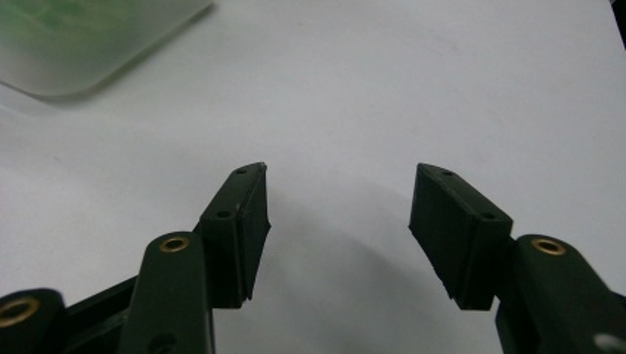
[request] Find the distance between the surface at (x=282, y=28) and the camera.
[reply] 0.201 m, roughly.
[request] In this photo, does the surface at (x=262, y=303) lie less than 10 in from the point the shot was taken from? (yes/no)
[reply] yes
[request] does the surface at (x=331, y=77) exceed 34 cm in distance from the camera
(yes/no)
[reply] no
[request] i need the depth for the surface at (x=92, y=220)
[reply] That's 0.113 m.
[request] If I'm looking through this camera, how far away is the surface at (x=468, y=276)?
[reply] 0.072 m or so.
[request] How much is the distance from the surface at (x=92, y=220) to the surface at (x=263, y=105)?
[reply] Just about 0.087 m.
